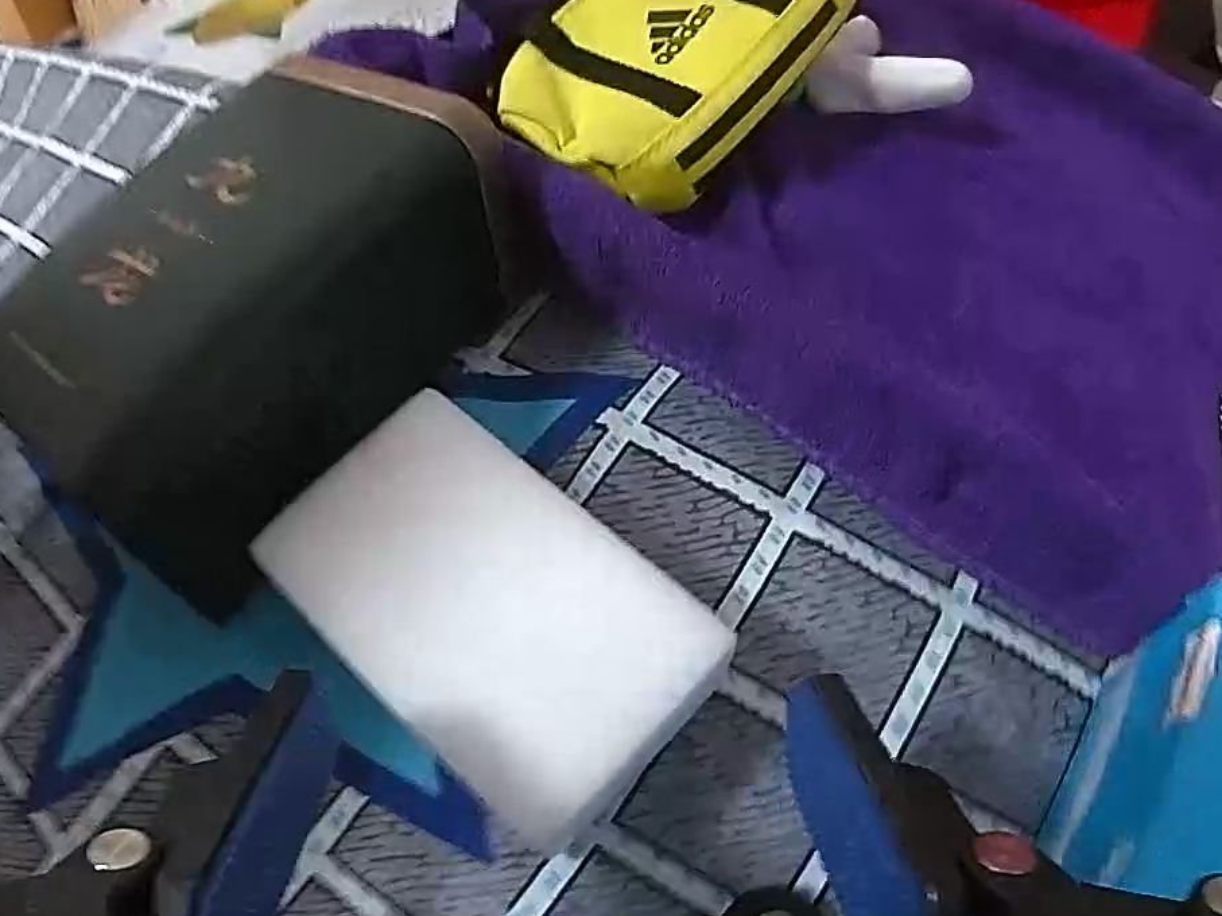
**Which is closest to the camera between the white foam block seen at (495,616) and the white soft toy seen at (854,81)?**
The white foam block

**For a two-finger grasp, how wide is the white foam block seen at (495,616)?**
4.9 centimetres

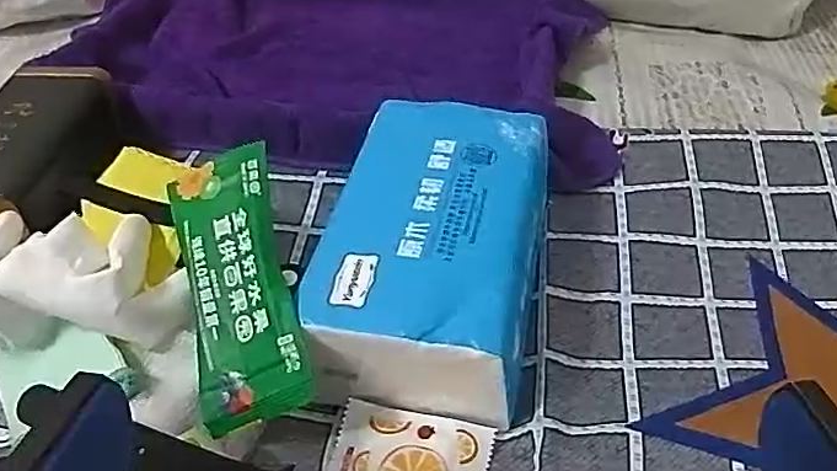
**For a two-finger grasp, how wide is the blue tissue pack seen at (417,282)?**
9.2 centimetres

